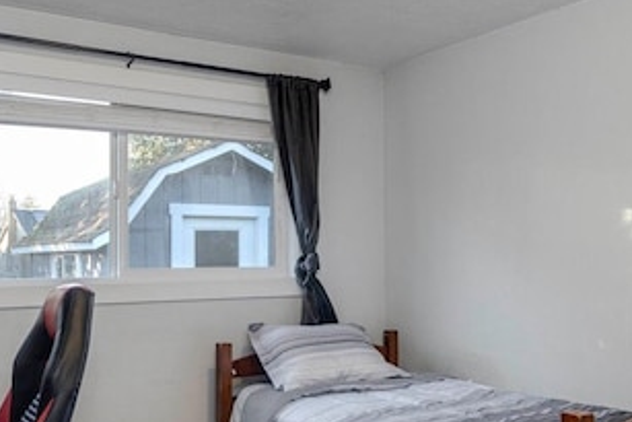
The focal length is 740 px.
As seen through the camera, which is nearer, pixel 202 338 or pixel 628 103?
pixel 628 103

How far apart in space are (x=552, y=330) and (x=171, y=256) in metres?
1.84

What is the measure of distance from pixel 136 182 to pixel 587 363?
2.23m

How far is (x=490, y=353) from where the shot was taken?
352 centimetres

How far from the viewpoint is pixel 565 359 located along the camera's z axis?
3.13 m

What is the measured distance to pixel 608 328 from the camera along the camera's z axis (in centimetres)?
295

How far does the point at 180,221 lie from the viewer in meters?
3.73

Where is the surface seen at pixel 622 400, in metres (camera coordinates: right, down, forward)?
(1.23, 0.76, 2.88)

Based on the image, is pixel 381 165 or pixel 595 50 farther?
pixel 381 165

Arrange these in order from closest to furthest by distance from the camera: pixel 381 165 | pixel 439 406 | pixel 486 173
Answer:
pixel 439 406 < pixel 486 173 < pixel 381 165

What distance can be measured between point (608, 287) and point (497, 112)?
1028 millimetres

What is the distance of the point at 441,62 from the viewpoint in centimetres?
389

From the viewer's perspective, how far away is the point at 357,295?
4146 millimetres

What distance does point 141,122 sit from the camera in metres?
3.60

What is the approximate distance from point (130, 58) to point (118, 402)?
1.58 metres

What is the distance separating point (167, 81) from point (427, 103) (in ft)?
4.47

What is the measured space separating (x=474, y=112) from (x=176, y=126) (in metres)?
1.48

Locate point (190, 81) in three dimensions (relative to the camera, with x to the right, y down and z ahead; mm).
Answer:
(-613, -636, 3689)

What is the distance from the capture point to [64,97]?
132 inches

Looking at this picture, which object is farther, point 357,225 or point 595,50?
point 357,225

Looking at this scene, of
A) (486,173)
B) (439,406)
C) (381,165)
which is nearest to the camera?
(439,406)

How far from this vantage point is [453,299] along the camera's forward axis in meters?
3.75

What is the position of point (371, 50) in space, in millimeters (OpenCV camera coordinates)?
(298, -846, 3923)
